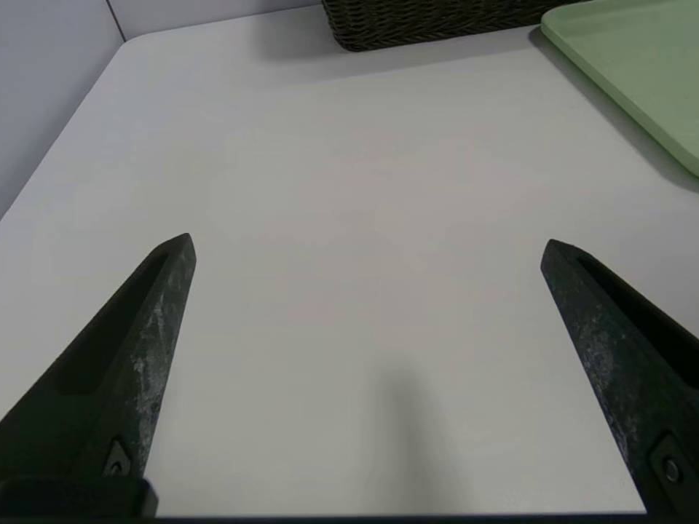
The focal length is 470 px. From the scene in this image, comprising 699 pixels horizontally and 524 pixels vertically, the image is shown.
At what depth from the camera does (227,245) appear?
0.875 feet

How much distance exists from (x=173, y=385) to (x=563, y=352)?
0.17 meters

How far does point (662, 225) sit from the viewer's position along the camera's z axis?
9.35 inches

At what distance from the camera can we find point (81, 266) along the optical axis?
0.881 ft

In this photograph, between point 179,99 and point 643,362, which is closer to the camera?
point 643,362

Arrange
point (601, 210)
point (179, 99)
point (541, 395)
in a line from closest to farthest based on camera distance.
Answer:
point (541, 395) → point (601, 210) → point (179, 99)

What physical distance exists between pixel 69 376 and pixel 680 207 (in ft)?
0.92

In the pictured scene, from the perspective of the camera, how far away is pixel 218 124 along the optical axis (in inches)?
14.63

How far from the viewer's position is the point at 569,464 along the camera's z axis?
0.16 m

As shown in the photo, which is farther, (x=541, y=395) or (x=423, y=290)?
(x=423, y=290)

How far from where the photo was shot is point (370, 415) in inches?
7.24

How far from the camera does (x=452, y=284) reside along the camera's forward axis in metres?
0.23

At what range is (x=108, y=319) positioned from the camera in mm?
86

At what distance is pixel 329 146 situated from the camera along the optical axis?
1.076 feet

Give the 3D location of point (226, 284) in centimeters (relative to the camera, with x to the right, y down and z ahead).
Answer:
(-6.5, 1.2, 24.5)

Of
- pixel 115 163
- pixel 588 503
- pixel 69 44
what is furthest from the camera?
pixel 69 44

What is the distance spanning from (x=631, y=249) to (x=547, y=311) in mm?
60

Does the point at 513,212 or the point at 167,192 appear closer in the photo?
the point at 513,212

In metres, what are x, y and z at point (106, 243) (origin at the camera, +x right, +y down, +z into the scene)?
(-0.149, -0.011, 0.281)

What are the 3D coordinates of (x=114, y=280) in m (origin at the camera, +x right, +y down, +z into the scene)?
(-0.131, 0.010, 0.257)

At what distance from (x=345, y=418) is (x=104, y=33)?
0.54 meters

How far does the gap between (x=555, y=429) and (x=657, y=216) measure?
0.14m

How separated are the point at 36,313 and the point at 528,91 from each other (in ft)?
1.15
